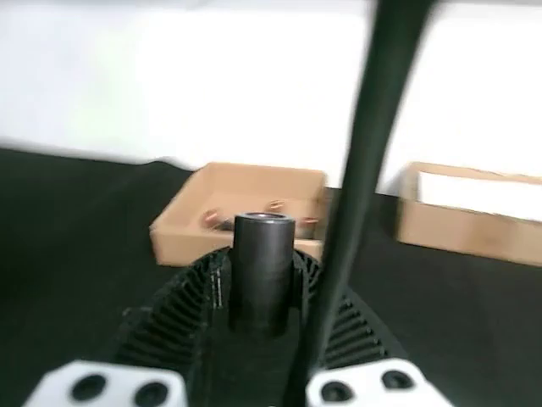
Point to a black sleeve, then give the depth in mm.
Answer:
(263,254), 110 mm

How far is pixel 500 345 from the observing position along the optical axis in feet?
0.96

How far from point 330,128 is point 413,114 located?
98mm

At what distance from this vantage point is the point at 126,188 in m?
0.51

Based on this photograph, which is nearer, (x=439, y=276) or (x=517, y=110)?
(x=439, y=276)

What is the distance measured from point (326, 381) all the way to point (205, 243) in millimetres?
285

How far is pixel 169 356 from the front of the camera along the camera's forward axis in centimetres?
8.3

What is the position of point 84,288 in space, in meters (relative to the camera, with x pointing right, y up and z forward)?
(-0.176, -0.076, 0.346)

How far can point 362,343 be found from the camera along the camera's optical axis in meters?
0.09

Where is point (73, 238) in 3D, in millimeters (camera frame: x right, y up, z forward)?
(-221, -37, 410)

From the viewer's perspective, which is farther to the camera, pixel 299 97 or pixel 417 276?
pixel 299 97

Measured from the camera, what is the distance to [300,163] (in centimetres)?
50.9

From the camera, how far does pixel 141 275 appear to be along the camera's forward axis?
0.36m

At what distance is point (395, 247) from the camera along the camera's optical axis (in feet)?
1.32

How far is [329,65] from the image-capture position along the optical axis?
44.2 centimetres

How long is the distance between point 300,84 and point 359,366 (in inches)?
16.52

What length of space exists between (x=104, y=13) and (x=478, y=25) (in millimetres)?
427

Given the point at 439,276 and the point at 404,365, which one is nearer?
the point at 404,365

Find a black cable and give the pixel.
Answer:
[364,194]
